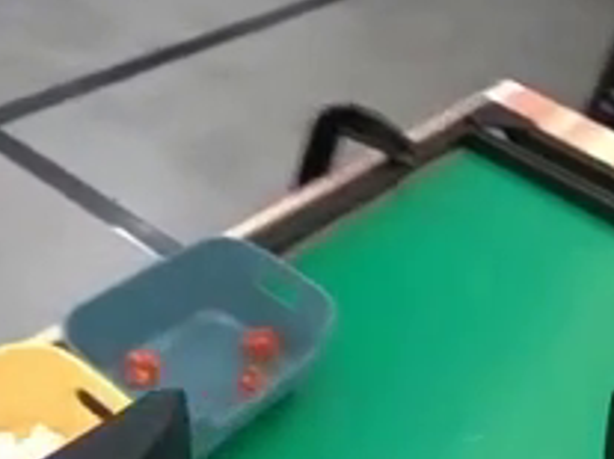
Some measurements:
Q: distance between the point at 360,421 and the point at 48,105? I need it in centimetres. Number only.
184.1
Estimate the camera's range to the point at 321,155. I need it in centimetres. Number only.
85.2
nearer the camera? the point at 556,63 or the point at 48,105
point at 48,105
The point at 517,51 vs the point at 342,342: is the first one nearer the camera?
No
